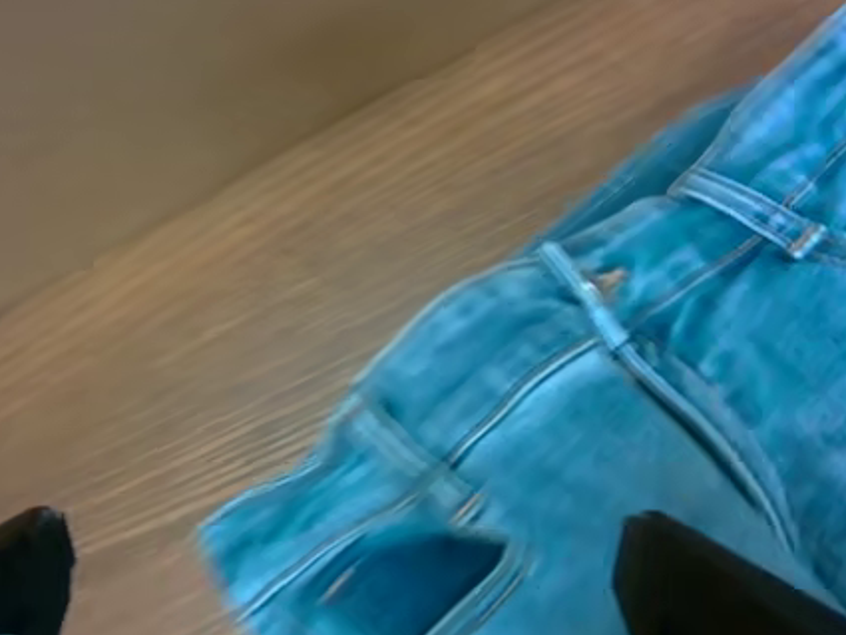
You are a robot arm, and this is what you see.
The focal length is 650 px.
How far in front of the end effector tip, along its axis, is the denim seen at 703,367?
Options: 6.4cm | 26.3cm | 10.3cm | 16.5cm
10.3cm
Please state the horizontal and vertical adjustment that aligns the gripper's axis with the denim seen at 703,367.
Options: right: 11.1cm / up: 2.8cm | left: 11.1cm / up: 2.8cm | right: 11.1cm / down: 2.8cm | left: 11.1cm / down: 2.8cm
right: 11.1cm / down: 2.8cm
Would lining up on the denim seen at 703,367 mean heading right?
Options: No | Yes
Yes
